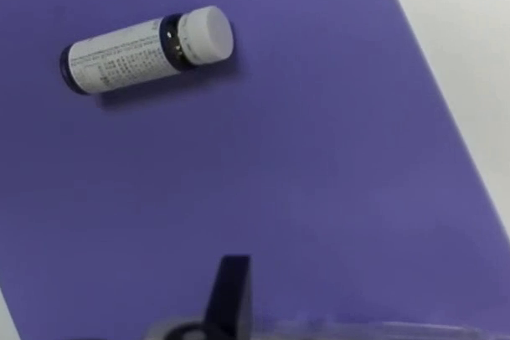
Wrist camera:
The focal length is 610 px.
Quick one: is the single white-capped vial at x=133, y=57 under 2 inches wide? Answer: Yes.
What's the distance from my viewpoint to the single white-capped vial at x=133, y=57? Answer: Somewhere near 10.3 inches.
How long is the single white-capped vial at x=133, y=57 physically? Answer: Around 3.2 inches long.
